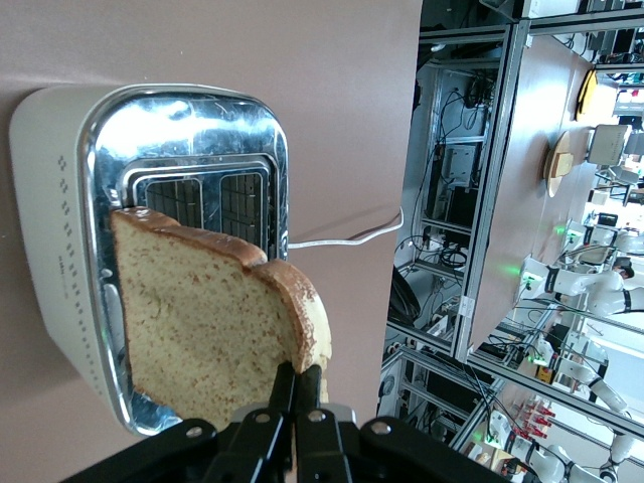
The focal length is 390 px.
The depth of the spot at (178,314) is 187 millimetres.
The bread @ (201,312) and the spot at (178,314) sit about 18 millimetres from each other.
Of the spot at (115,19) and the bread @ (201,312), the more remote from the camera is the spot at (115,19).
